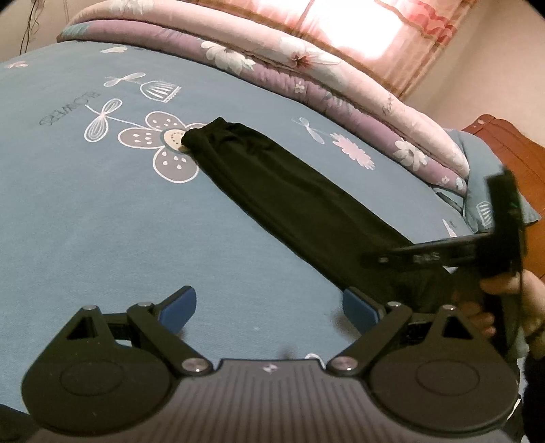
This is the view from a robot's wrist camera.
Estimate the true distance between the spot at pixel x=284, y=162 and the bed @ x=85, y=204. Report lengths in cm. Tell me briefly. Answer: roughly 29.3 centimetres
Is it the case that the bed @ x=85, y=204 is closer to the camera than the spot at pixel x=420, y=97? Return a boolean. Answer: true
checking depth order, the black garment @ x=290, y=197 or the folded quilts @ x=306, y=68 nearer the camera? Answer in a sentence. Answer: Pretty sure it's the black garment.
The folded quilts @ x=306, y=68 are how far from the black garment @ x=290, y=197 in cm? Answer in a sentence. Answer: It's about 57.0 centimetres.
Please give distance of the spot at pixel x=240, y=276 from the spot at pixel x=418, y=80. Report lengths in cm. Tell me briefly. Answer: Around 249.9 centimetres, point to point.
